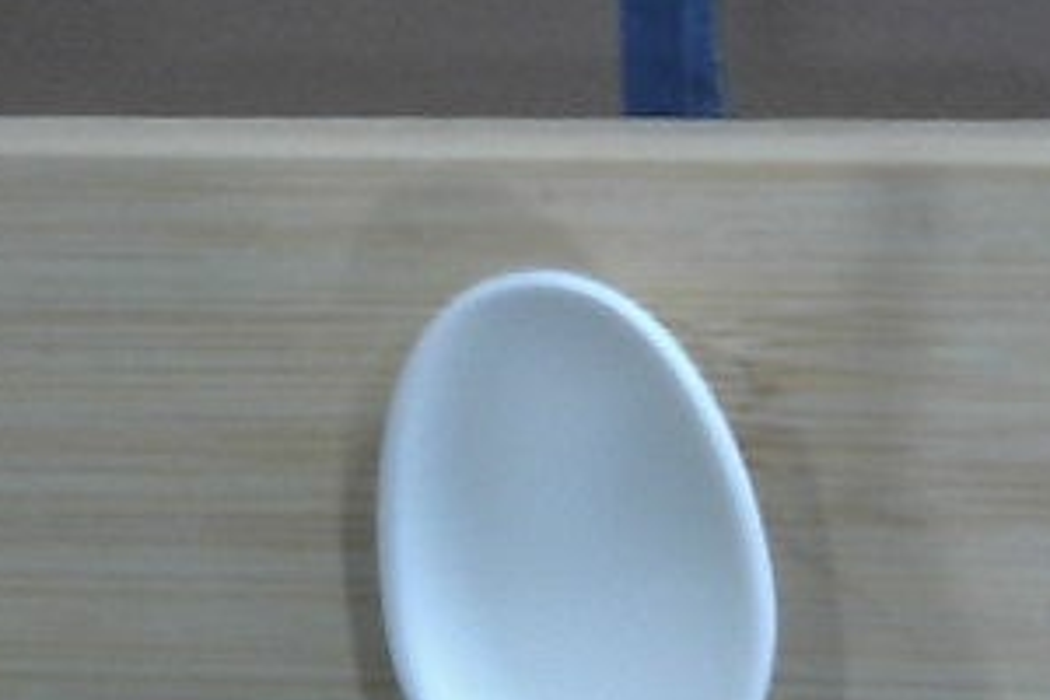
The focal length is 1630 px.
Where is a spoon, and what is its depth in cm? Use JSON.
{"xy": [579, 600], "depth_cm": 14.2}
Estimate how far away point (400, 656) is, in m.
0.142
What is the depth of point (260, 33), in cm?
15.9
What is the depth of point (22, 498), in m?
0.149
